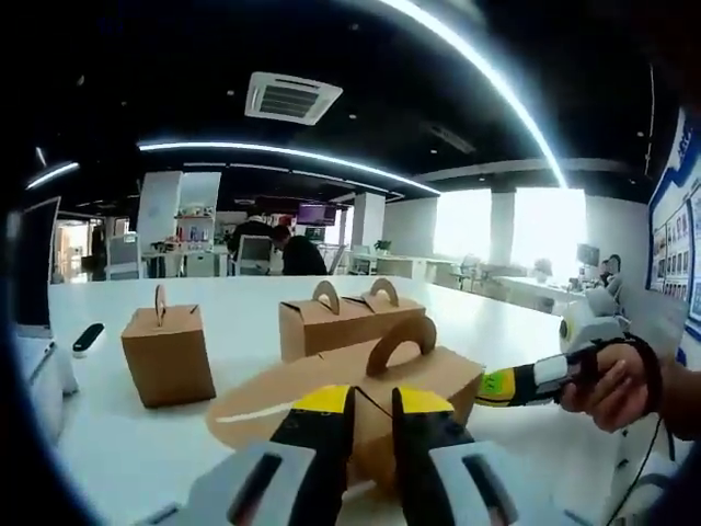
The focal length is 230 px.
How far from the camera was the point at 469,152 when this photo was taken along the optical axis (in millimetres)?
3110

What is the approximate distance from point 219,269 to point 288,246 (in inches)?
52.80

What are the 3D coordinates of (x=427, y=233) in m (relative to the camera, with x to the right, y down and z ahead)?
(1.427, -1.127, 5.234)

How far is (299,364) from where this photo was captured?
0.145 meters

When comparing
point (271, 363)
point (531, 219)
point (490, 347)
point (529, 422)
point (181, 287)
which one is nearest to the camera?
point (529, 422)

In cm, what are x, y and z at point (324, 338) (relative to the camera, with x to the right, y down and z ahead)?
(-4.7, 6.2, 25.0)

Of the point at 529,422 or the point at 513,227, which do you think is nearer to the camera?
the point at 529,422

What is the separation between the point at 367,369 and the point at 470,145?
381.7 cm

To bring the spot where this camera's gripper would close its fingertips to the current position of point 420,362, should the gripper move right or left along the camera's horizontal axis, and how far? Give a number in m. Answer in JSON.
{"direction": "right", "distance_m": 0.041}

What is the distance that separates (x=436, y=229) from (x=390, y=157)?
2083 mm

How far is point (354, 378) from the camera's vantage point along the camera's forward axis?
0.131 metres

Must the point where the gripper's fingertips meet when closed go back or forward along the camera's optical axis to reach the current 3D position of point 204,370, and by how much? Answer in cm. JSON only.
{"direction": "forward", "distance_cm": 5.6}

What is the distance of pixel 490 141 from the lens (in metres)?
2.611

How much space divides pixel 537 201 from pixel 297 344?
15.831 feet

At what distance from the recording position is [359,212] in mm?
5590

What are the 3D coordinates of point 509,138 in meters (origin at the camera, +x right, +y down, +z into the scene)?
(2.035, -2.042, 2.356)

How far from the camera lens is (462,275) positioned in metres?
4.405

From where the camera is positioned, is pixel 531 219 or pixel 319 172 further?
pixel 319 172

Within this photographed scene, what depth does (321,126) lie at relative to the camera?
268.6 centimetres

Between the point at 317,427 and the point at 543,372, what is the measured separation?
18.6 centimetres

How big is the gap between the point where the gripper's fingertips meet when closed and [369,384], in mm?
10

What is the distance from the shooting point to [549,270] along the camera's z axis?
235.0 cm

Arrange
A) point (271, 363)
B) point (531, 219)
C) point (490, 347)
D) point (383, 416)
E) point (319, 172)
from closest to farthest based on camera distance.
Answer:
point (383, 416) < point (271, 363) < point (490, 347) < point (531, 219) < point (319, 172)

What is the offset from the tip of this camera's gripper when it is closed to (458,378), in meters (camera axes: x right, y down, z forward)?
(0.064, 0.015, 0.014)

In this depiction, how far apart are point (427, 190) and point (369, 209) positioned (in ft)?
5.058

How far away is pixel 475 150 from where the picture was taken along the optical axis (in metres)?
2.997

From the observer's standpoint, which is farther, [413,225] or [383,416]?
[413,225]
